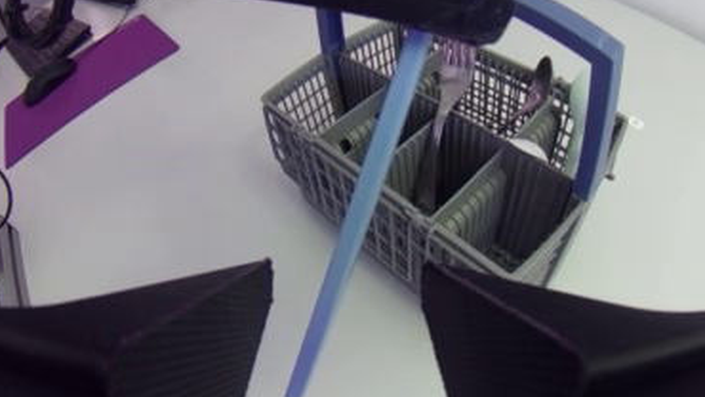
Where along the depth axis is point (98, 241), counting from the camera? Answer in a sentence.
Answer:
The picture puts point (98, 241) at a depth of 40.3 centimeters.
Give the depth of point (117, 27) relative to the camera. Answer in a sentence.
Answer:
Seen from the camera, point (117, 27) lies at a depth of 74.2 centimeters.
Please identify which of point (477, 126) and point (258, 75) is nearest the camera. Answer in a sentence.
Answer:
Between point (477, 126) and point (258, 75), the lens is nearest to point (477, 126).
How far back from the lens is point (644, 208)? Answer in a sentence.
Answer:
Point (644, 208) lies at roughly 32.8 centimeters from the camera.
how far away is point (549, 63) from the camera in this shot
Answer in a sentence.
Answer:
Looking through the camera, point (549, 63) is about 26.5 centimeters away.
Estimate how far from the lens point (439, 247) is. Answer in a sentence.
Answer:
Measured from the camera, point (439, 247) is 23.8 centimeters away.
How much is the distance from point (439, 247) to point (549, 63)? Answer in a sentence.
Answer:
The 3D distance between point (439, 247) and point (549, 63) comes to 14.9 centimeters.
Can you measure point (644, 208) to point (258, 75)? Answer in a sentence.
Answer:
Point (644, 208) and point (258, 75) are 47.1 centimeters apart.
